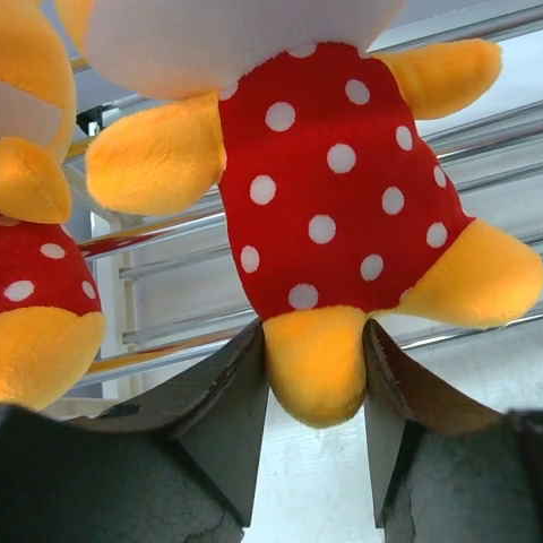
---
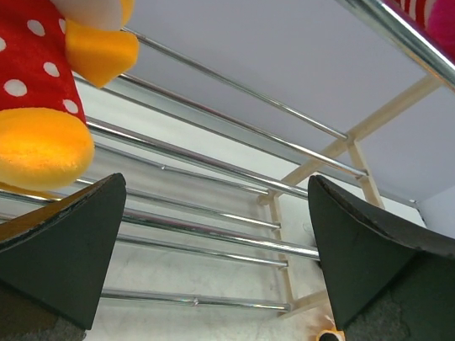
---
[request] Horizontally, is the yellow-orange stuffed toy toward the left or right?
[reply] left
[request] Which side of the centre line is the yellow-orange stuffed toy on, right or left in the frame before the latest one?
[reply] left
